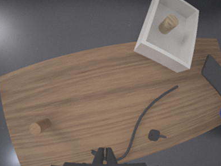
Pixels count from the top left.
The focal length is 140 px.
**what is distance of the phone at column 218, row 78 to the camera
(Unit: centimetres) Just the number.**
30.3

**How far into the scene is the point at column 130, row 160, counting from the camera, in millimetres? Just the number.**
264

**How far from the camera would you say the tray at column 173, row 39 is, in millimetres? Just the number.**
300

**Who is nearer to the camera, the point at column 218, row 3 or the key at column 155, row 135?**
key at column 155, row 135

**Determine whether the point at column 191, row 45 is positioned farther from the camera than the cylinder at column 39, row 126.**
Yes.

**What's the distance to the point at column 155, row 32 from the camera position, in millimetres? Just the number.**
296

